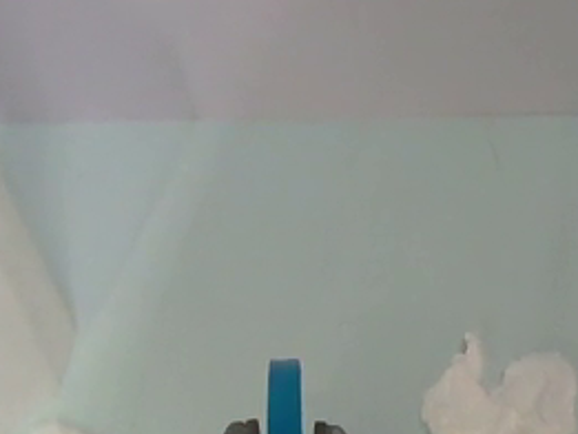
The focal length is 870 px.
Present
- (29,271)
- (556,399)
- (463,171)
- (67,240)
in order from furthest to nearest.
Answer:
(67,240) > (463,171) > (29,271) > (556,399)

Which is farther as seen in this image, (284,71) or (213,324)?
(284,71)

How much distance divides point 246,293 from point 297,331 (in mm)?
62

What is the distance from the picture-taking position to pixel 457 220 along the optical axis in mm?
698

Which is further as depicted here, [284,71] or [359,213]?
[284,71]

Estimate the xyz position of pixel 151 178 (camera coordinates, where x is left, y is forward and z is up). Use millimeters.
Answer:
(129, 831, 34)

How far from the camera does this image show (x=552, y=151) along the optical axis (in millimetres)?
726

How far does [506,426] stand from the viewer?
1.808ft

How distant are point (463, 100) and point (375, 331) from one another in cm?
24.3

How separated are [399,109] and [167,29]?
22.1 centimetres

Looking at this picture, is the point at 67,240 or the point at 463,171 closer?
the point at 463,171

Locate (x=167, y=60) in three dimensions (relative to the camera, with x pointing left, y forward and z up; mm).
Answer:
(113, 838, 143)

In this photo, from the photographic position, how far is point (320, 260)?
27.76 inches

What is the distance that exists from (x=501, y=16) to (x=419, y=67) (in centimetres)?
8.4

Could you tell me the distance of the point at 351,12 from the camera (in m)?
0.744

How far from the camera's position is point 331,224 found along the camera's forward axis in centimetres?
73.1

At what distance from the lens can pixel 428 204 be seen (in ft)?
2.353

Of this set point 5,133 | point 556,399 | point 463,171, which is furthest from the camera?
point 5,133

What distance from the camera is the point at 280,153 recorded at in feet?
2.652

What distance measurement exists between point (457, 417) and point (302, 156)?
12.44 inches

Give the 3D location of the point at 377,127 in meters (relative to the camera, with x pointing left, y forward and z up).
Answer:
(-0.080, 0.800, 0.079)

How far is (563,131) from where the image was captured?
29.12 inches

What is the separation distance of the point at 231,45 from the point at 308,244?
20.5 centimetres
